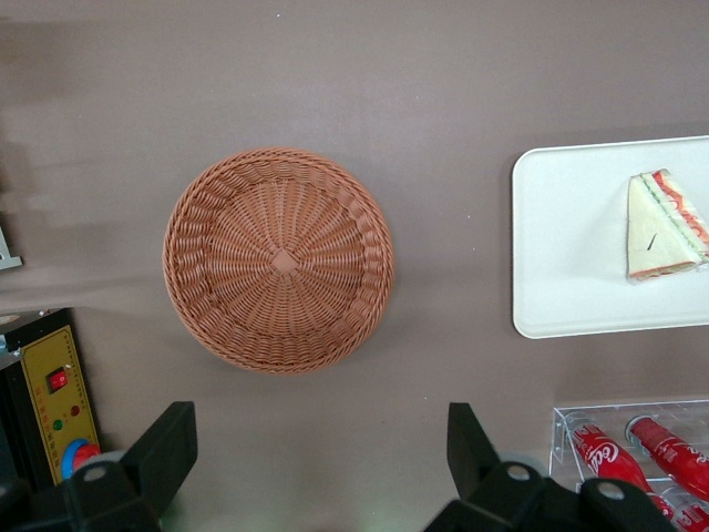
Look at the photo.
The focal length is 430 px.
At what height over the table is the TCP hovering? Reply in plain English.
The tips are 44.1 centimetres up.
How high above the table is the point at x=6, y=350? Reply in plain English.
It's 12.1 centimetres up.
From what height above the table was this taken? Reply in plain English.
It's 59.1 centimetres up.
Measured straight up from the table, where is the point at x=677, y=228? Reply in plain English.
It's 7.7 centimetres up.
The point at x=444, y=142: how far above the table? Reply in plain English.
It's 0.0 centimetres up.
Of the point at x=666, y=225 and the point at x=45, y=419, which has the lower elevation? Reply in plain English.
It's the point at x=666, y=225.
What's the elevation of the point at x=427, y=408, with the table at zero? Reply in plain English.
It's 0.0 centimetres up.
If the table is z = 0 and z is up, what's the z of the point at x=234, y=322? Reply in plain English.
Its height is 1.7 centimetres.
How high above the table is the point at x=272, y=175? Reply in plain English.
It's 1.8 centimetres up.
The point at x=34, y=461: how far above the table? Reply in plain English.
Its height is 12.9 centimetres.
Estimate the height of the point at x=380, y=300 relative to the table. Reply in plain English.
Its height is 5.5 centimetres.
